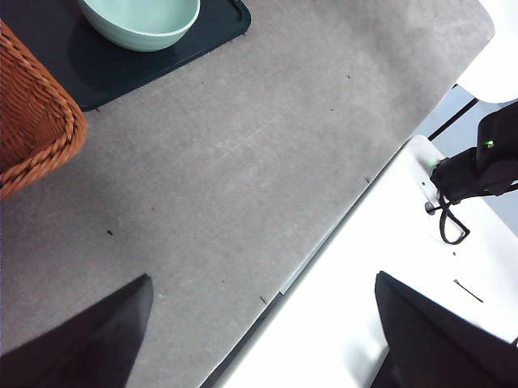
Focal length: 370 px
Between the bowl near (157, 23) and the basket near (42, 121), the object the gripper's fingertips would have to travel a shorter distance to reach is the basket.
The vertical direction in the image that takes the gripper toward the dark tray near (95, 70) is up.
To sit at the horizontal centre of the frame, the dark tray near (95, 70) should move right.
